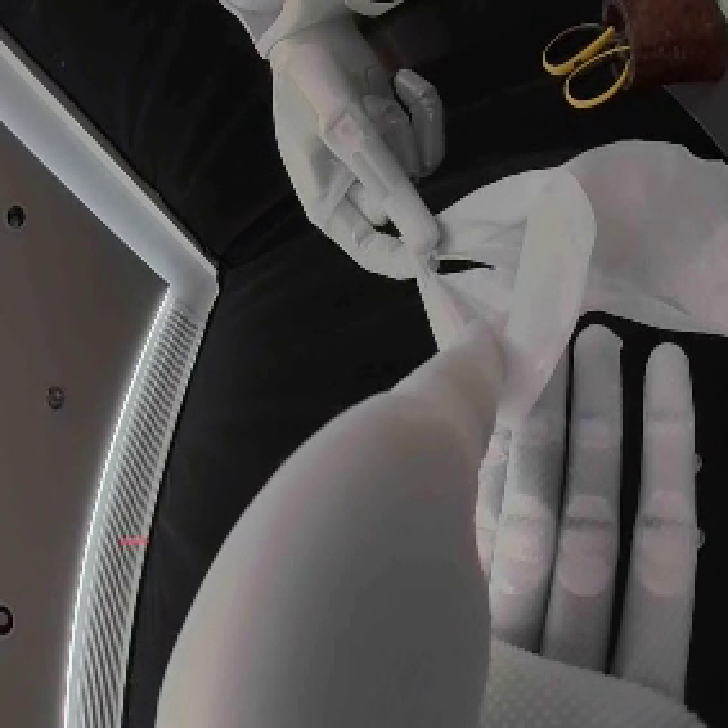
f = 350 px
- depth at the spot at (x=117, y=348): 1198mm
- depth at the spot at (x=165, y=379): 1334mm
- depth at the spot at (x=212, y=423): 1134mm
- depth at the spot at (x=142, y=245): 1319mm
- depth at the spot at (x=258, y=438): 933mm
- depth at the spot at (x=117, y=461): 1119mm
